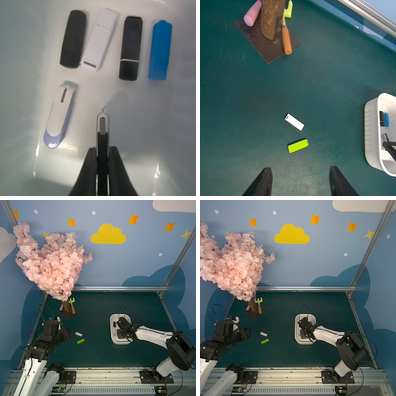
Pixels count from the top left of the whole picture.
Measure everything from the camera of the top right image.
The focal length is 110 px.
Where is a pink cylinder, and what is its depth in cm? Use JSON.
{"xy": [251, 16], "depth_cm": 29.1}
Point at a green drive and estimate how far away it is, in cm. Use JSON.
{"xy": [298, 145], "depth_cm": 29.5}
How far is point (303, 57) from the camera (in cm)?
36.1
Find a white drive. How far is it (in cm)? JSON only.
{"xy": [294, 122], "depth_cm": 30.1}
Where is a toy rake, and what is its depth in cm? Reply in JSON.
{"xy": [287, 39], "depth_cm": 32.1}
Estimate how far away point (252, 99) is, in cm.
28.2
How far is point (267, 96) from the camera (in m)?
0.30
